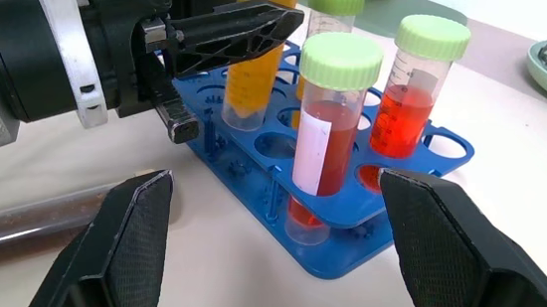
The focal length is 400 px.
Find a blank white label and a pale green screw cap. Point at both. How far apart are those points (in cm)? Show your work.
Blank white label: pixel (314, 132), depth ≈ 17.2 cm
Pale green screw cap: pixel (338, 61), depth ≈ 15.1 cm
Offset across the image ≈ 2.5 cm
Depth offset = 17.2 - 15.1 = 2.1 cm
Total distance = √(offset across the image² + depth offset²) = √(2.5² + 2.1²) = 3.3 cm
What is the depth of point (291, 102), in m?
0.27
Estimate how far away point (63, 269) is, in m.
0.06
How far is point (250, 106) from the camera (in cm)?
22.8
